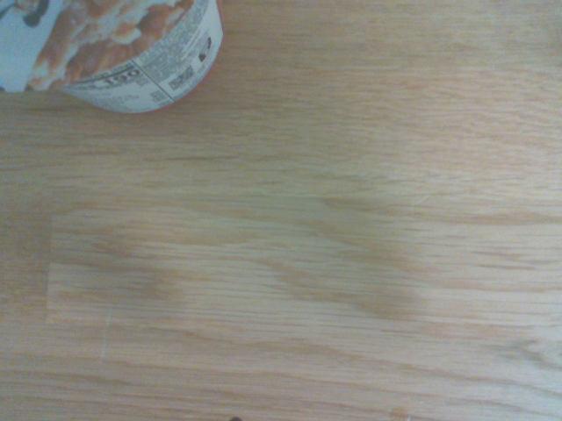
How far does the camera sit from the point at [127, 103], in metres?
Around 0.255m.

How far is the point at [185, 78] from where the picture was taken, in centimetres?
Around 25.3cm.

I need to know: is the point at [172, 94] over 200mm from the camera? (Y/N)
Y.

